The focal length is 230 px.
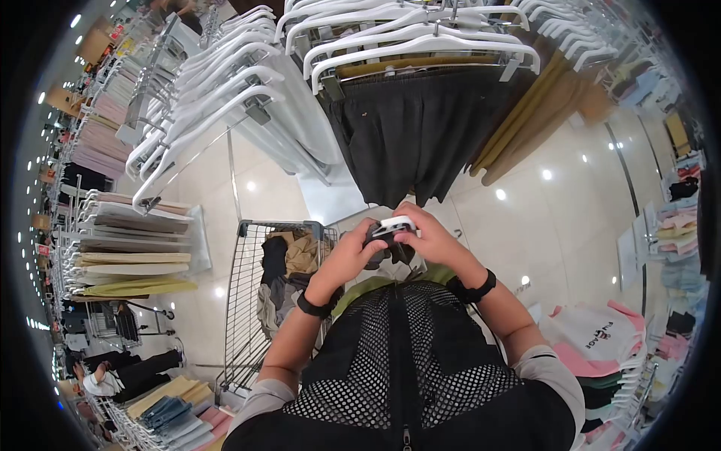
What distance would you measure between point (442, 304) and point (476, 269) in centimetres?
9.7

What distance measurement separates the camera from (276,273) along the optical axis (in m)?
0.98

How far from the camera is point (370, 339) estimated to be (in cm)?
31.9

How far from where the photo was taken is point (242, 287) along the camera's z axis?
0.86 m

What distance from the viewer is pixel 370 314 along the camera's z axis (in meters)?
0.39

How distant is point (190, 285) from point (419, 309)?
2.01 m

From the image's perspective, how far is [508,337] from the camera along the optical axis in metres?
0.38

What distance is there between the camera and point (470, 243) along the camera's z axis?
1.51 metres

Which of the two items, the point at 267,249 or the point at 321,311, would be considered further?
the point at 267,249

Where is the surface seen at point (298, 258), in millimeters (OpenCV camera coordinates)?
(-289, 161, 979)

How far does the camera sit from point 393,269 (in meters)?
1.52

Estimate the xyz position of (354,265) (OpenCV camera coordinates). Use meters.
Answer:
(-0.018, 0.079, 0.415)

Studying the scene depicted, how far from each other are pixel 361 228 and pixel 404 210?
8.5cm

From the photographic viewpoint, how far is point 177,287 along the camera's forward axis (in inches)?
61.48

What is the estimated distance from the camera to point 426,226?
409 millimetres

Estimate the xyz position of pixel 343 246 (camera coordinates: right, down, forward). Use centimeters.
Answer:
(-3.8, 4.6, 42.1)

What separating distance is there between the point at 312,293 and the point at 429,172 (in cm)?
47.0

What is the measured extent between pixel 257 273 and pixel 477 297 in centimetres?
91.3

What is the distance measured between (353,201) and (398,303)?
114.1 cm
